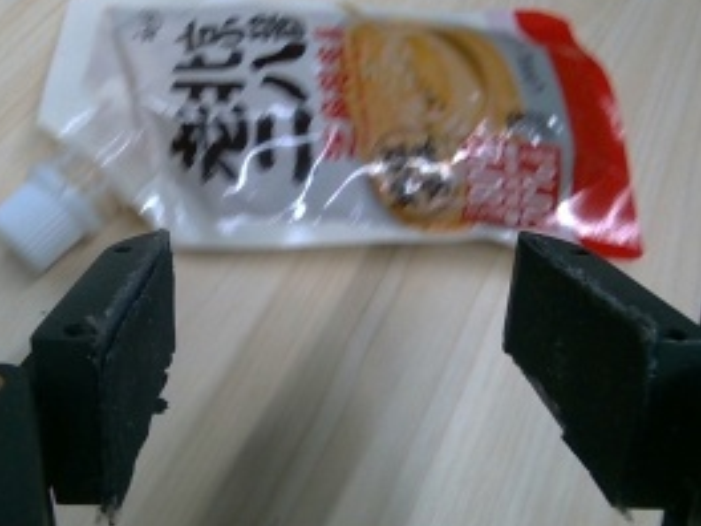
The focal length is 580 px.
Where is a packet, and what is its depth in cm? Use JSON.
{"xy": [290, 123], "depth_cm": 14.6}
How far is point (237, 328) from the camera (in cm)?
14.0
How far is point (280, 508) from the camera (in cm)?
12.4
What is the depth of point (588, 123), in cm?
16.3
